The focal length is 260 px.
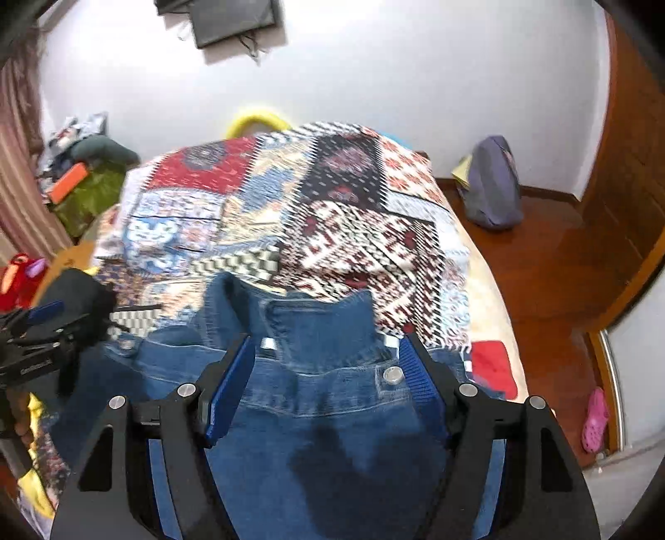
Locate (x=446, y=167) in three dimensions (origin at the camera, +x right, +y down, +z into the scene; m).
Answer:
(0.685, -0.606, 1.228)

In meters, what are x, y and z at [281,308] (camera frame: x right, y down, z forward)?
(-0.044, 0.034, 0.262)

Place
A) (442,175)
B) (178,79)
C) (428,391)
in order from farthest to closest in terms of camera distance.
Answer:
(442,175) > (178,79) > (428,391)

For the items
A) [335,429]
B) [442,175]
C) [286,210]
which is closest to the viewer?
[335,429]

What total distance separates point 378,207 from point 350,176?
8.1cm

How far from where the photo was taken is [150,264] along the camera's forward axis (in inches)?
17.49

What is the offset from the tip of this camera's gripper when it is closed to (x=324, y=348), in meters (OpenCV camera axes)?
(-0.001, 0.034, 0.113)

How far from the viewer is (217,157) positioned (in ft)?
1.724

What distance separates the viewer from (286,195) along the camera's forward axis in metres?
0.423

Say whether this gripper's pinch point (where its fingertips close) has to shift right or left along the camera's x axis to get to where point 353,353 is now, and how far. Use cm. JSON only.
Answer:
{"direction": "right", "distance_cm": 2.6}

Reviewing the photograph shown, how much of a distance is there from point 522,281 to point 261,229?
41.87 inches

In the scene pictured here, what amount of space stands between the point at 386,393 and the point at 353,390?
0.029 meters

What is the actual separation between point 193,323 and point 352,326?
16.9 cm

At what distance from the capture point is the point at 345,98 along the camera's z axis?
100.1 centimetres

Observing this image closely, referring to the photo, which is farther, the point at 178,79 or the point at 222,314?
the point at 178,79

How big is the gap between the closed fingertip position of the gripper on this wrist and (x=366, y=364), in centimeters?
11.5

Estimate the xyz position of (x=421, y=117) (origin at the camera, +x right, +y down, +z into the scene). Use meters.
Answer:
(0.479, -0.783, 1.026)

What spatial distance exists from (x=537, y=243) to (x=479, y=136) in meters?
0.641

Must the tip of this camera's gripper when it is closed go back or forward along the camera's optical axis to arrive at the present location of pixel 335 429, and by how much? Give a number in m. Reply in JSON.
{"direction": "forward", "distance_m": 0.060}

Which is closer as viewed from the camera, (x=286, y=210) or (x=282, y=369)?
(x=282, y=369)

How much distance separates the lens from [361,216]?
0.389 m

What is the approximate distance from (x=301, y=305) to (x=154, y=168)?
536 mm

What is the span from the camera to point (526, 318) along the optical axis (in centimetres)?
75.6

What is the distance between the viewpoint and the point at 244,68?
874 millimetres

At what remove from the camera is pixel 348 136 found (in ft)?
1.662

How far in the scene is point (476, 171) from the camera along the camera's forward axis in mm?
1019

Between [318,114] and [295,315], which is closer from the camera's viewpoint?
[295,315]
